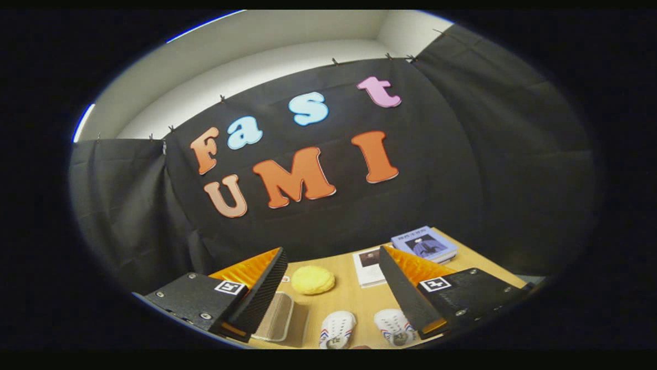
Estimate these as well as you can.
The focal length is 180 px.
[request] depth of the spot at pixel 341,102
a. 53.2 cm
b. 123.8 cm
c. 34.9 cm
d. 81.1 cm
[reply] d. 81.1 cm
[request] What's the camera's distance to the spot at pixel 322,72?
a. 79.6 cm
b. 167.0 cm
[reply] a. 79.6 cm
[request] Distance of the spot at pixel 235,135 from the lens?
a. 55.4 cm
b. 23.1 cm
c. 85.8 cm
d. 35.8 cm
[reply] c. 85.8 cm
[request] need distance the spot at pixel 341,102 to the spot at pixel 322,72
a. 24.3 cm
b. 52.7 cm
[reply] a. 24.3 cm
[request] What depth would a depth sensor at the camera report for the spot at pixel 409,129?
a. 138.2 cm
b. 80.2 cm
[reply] b. 80.2 cm
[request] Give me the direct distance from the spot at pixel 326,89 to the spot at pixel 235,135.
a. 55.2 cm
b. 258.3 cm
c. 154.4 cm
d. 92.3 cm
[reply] a. 55.2 cm
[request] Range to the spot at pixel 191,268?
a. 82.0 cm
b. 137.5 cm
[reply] a. 82.0 cm
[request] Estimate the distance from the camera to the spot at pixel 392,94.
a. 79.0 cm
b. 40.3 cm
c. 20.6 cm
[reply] a. 79.0 cm
